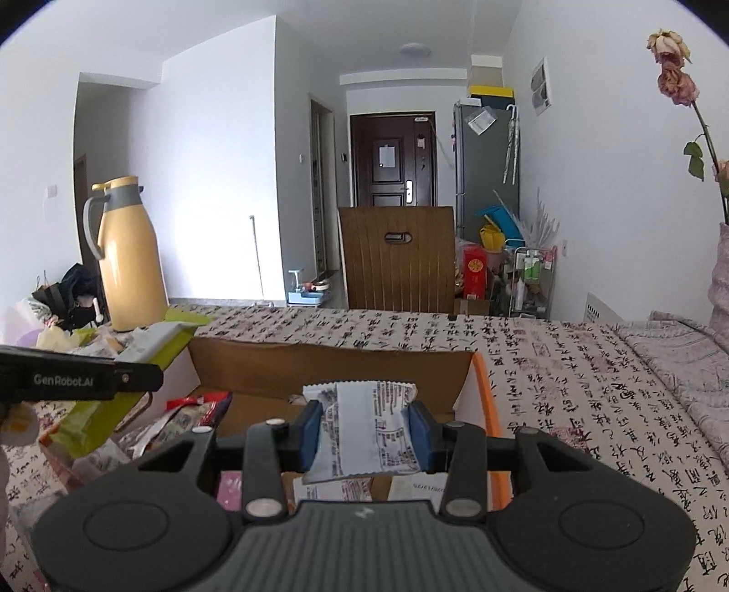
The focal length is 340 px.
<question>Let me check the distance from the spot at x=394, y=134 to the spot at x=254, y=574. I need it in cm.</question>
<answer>490.7 cm</answer>
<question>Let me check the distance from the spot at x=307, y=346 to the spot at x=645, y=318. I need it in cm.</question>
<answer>104.8 cm</answer>
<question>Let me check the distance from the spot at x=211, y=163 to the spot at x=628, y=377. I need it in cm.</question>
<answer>316.8 cm</answer>
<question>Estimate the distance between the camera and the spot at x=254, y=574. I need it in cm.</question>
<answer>3.9 cm</answer>
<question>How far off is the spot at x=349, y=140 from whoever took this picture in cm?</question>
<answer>421.7 cm</answer>
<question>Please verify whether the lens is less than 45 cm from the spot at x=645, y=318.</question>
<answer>No</answer>
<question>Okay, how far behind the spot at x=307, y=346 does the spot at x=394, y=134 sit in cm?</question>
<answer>377.1 cm</answer>
